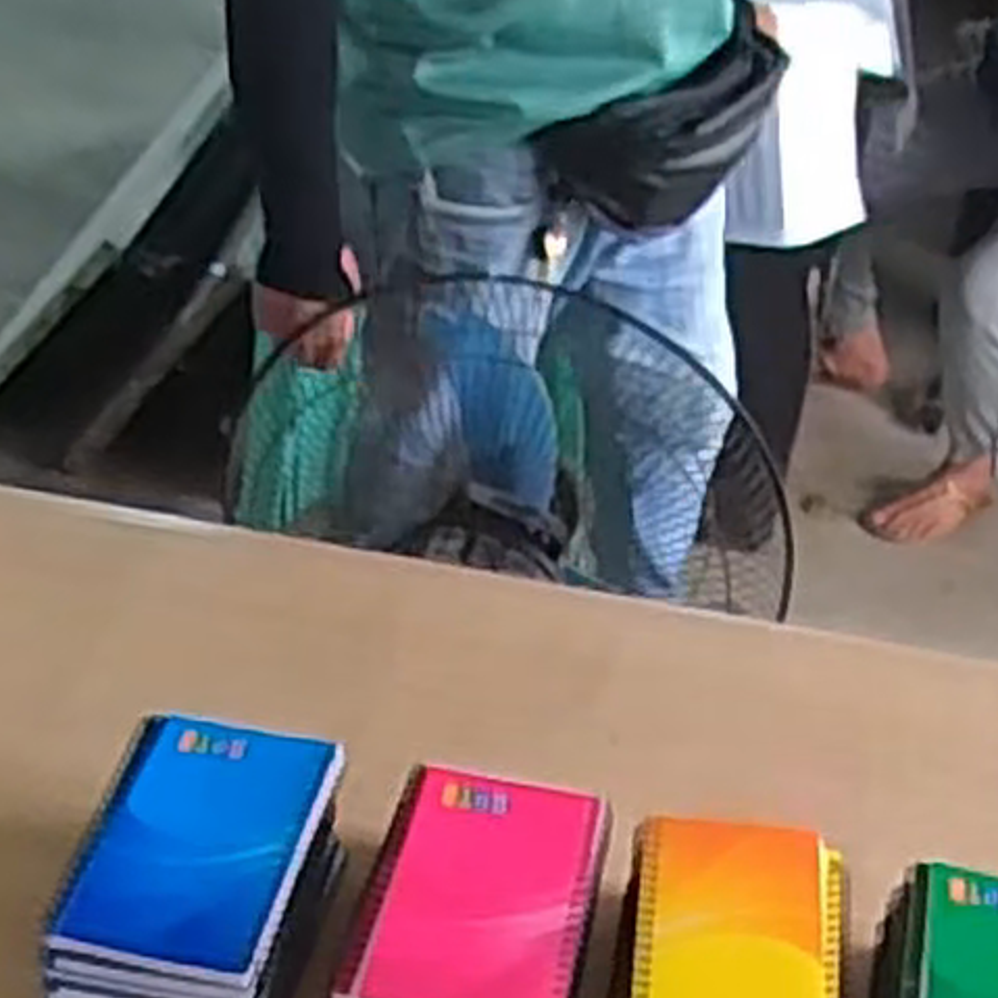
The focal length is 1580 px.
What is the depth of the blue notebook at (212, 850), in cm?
68.2
